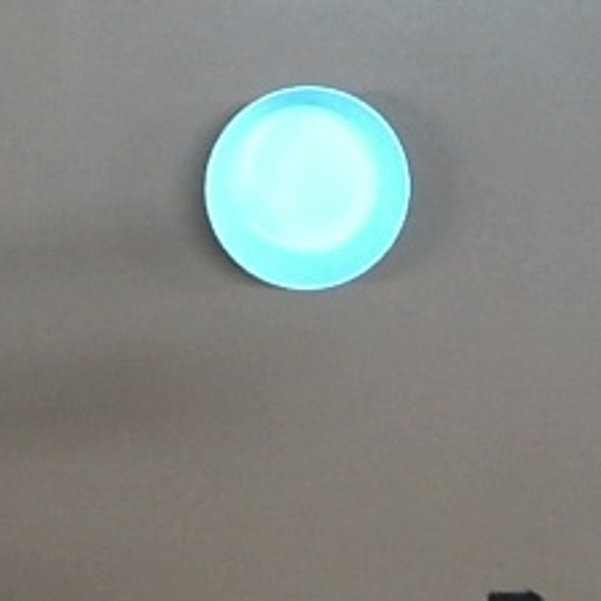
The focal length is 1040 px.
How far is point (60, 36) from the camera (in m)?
0.63
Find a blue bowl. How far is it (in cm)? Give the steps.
Position in the image: (307, 189)
Opposite edges: (205, 187), (409, 187)
Size in the image = 409 - 205 = 204 px
True size ≈ 12.1 cm
Depth = focal length * true size / size in the image = 1040 * 12.1 / 204 = 61.7 cm
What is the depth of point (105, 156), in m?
0.65
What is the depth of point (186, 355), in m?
0.67
